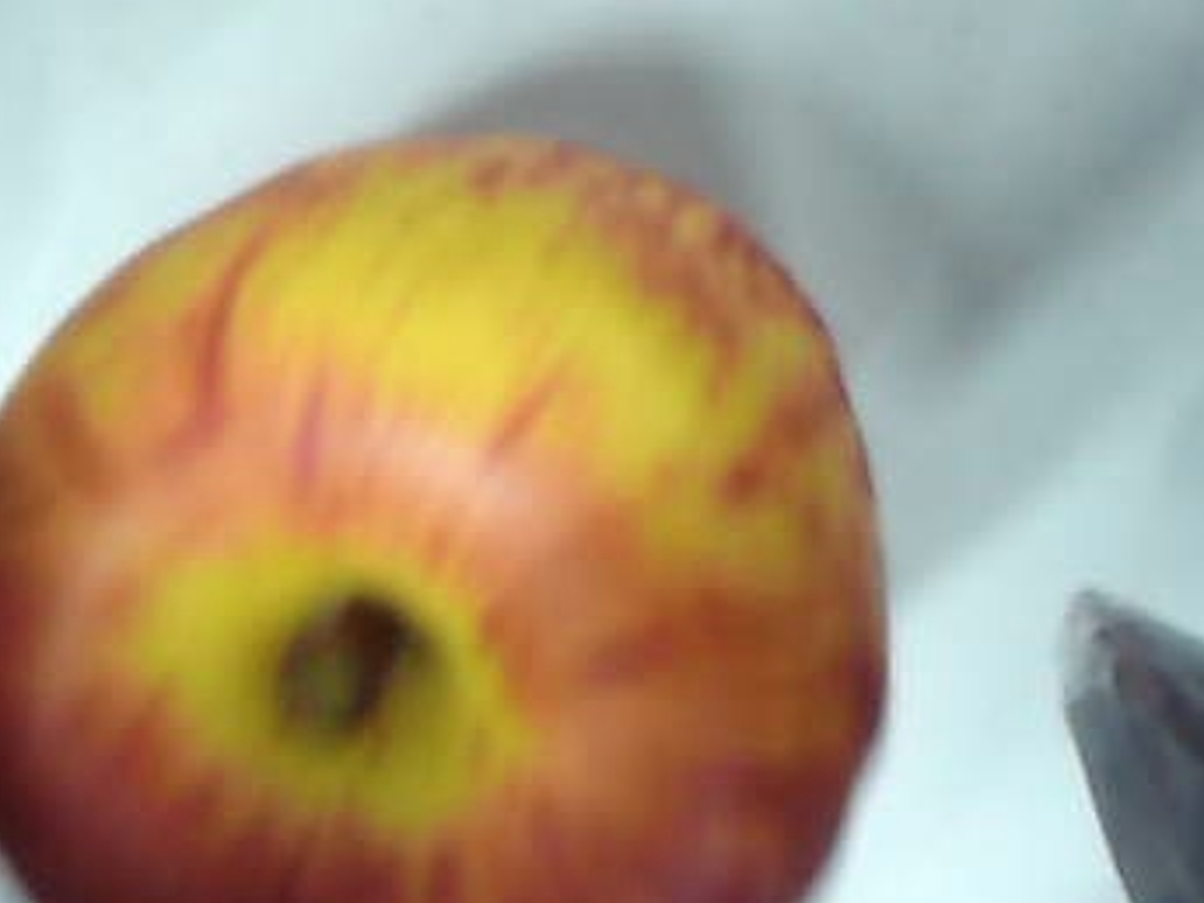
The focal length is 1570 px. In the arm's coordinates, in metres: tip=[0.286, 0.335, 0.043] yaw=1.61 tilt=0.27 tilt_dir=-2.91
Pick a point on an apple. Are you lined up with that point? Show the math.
Apple: at (411, 813)
Spot straight below the gripper: (530, 636)
Error right in the image ~ -0.005 m
Error up in the image ~ 0.000 m
Image right, in the arm's axes = (cos(yaw), sin(yaw)) = (cos(1.61), sin(1.61)) = (-0.039, 0.999)
Image up, in the arm's axes = (-sin(yaw), cos(yaw)) = (-0.999, -0.039)
Move = error right * image right + error up * image up = -0.005 * (-0.039, 0.999) + 0.000 * (-0.999, -0.039) = (0.000, -0.005) m
New position = tip + move = (0.286, 0.335) + (0.000, -0.005) = (0.286, 0.330) m
Length of the move = sqrt(0.000**2 + (-0.005)**2) = 0.005 m
Lined up (within 0.02 m)? 0.005 < 0.02, so yes
